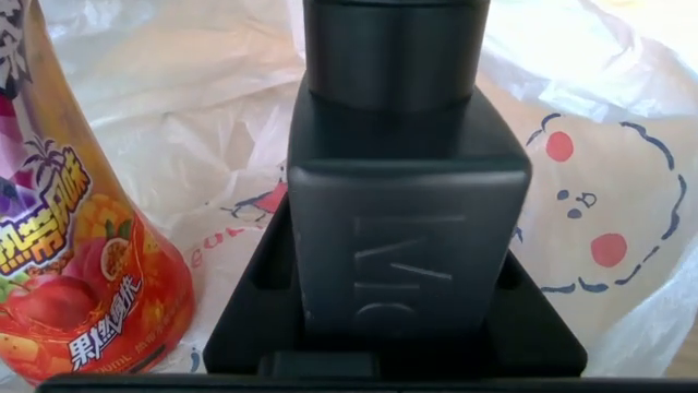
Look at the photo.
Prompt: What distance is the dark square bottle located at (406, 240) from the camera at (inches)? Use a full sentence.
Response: The estimated depth of the dark square bottle located at (406, 240) from the camera is 2.2 inches.

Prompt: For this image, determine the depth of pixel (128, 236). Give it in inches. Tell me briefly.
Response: The depth at pixel (128, 236) is 4.8 inches.

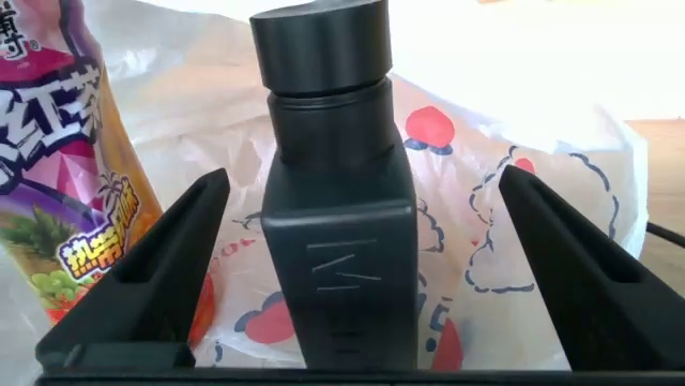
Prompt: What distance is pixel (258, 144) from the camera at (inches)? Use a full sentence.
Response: The estimated depth of pixel (258, 144) from the camera is 11.0 inches.

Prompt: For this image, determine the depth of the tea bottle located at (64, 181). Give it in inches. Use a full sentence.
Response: The depth at the tea bottle located at (64, 181) is 4.3 inches.

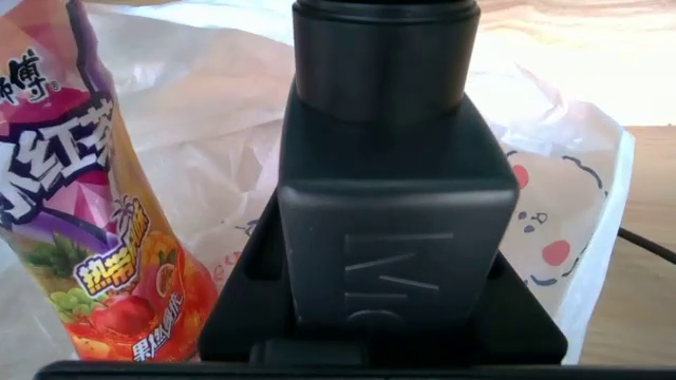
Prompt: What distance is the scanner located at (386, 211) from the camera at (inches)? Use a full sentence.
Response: The estimated depth of the scanner located at (386, 211) from the camera is 2.0 inches.

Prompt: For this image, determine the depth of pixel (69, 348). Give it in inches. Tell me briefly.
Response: The depth at pixel (69, 348) is 6.9 inches.

